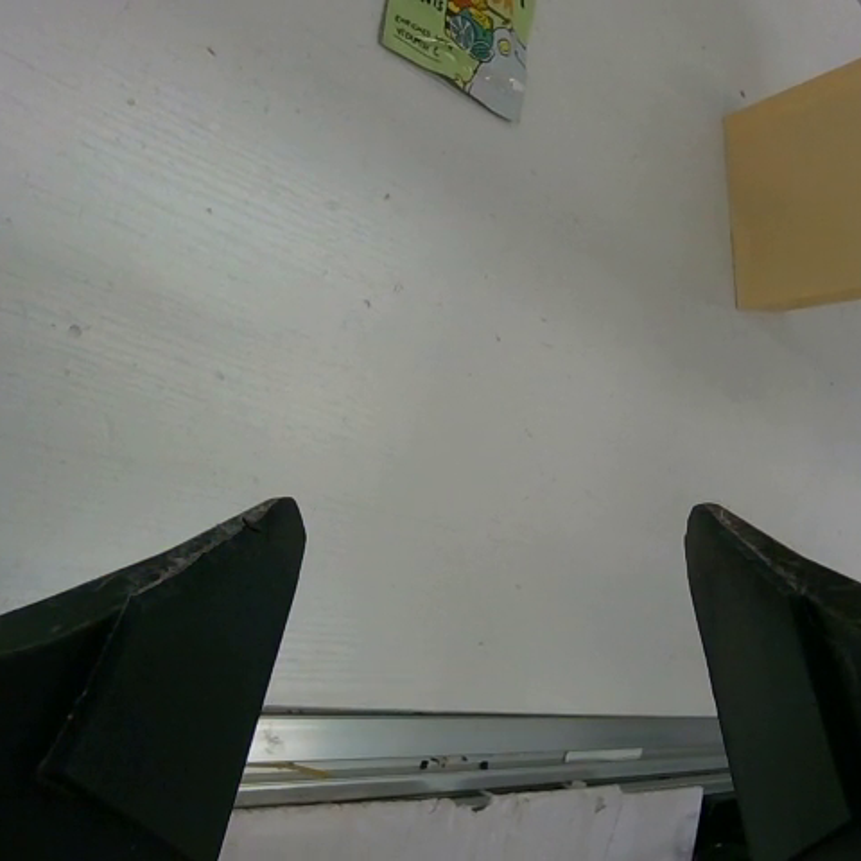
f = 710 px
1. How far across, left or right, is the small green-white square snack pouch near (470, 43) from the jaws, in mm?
21 millimetres left.
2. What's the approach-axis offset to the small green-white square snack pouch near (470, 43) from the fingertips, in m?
0.319 metres.
